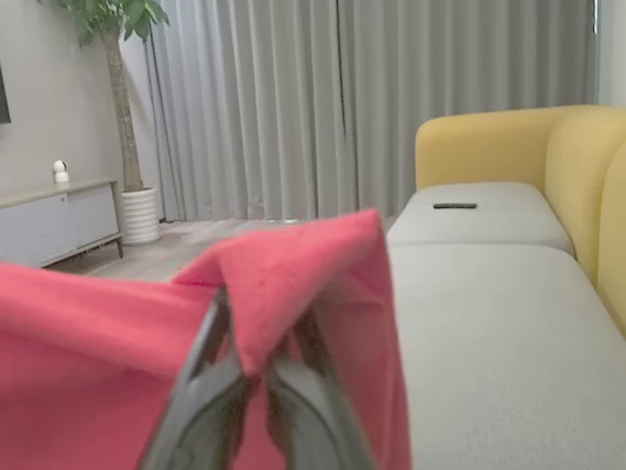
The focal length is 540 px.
Operator: Please determine how far apart the point at (599, 26) and the point at (368, 105) are. Answer in metres. Use a full sentence.
Robot: Between the point at (599, 26) and the point at (368, 105), the distance is 1.37 meters.
Operator: Please determine how far apart the point at (383, 189) and the point at (446, 135) are. Answer in metres. Use a full sentence.
Robot: Between the point at (383, 189) and the point at (446, 135), the distance is 1.03 meters.
Operator: Please determine how far apart the point at (83, 225) and the point at (305, 203) are. Answer in metres. Use a full sentence.
Robot: Between the point at (83, 225) and the point at (305, 203), the distance is 1.66 meters.
Operator: Camera-to-point at (368, 105) range? Answer in metres. Use a full sentence.
Robot: The distance between the lens and the point at (368, 105) is 3.75 meters.
Operator: Which is more close to camera, the point at (156, 139) or the point at (83, 225)? Use a full sentence.
Robot: In the depth comparison of the point at (156, 139) and the point at (83, 225), the closer one is the point at (83, 225).
Operator: distance camera the point at (383, 189)
Answer in metres. Use a full sentence.
Robot: In this image, the depth of the point at (383, 189) is roughly 3.86 meters.
Operator: Who's farther from the camera here, the point at (305, 203) or the point at (446, 135)? Use a full sentence.
Robot: As for the point at (305, 203) and the point at (446, 135), the farther away is the point at (305, 203).
